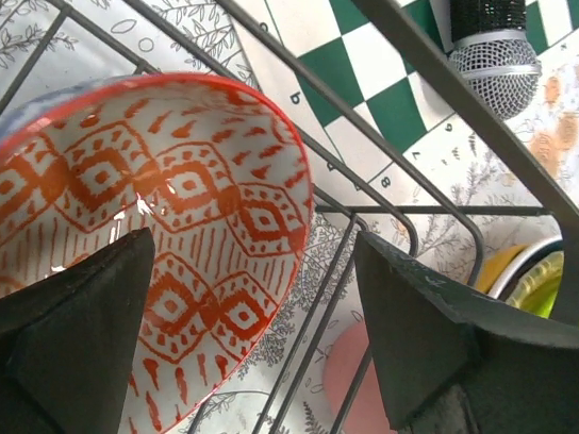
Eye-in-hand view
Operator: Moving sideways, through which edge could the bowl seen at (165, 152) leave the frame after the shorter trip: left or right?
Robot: left
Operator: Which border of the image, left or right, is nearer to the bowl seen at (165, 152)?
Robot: left
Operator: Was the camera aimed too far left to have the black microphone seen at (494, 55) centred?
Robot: yes
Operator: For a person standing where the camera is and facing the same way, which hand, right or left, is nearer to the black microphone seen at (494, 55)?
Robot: right
